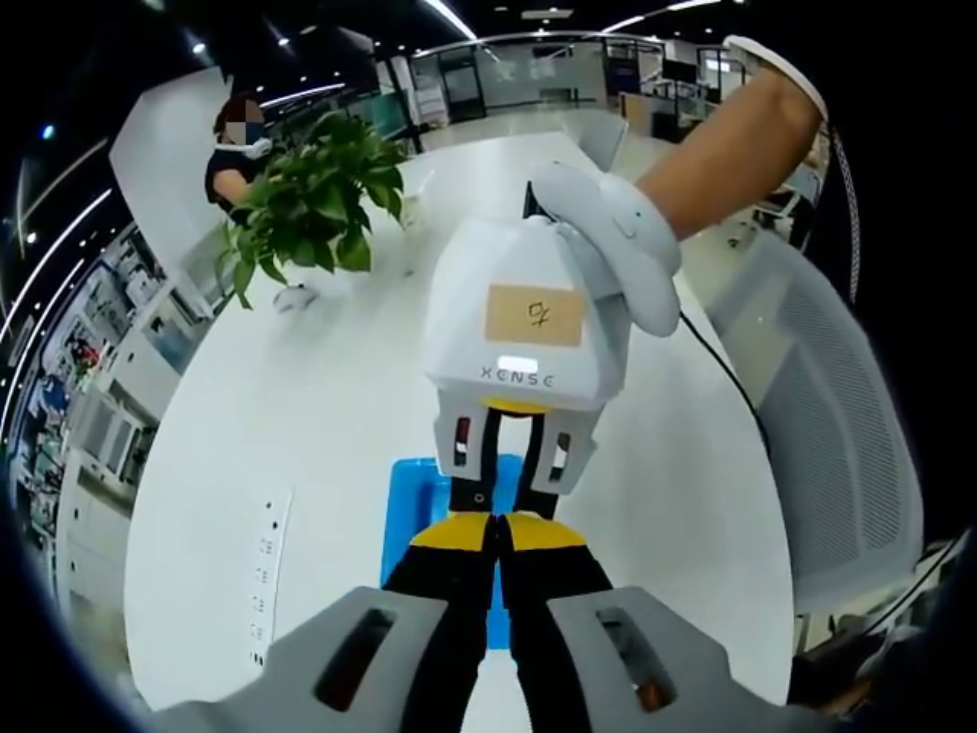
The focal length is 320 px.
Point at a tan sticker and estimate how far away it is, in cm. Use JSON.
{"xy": [524, 313], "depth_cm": 8.5}
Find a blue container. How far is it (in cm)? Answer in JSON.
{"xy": [419, 487], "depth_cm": 30.7}
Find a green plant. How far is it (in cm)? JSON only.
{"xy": [307, 217], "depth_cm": 40.2}
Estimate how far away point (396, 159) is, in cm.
44.1
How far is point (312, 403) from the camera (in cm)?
41.7
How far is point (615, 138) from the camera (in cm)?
75.0
